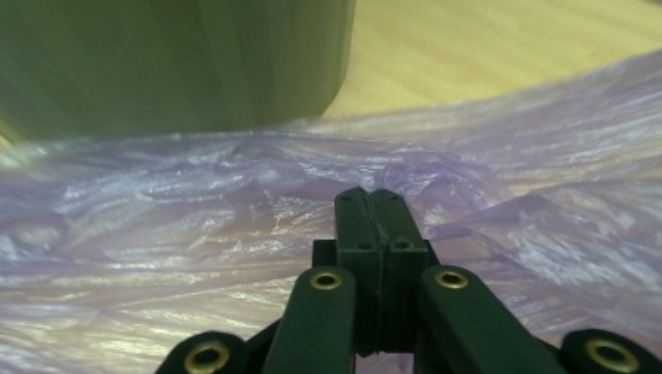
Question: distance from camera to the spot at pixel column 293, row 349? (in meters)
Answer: 0.054 meters

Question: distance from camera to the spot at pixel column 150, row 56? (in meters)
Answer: 0.102 meters

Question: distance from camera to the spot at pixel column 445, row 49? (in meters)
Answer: 0.191 meters

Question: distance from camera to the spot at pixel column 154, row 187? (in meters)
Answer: 0.134 meters

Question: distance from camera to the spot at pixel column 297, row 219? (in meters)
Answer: 0.134 meters

